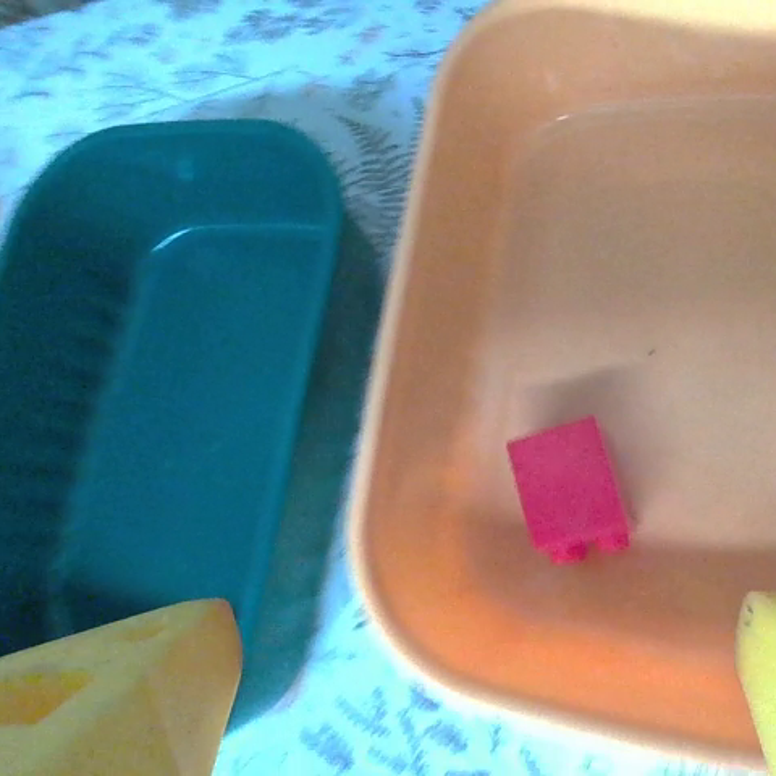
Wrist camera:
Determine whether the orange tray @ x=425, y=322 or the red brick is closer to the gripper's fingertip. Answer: the red brick
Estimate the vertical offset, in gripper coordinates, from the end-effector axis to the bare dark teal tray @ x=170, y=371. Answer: down: 5.0 cm
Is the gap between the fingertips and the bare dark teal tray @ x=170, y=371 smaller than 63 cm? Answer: yes
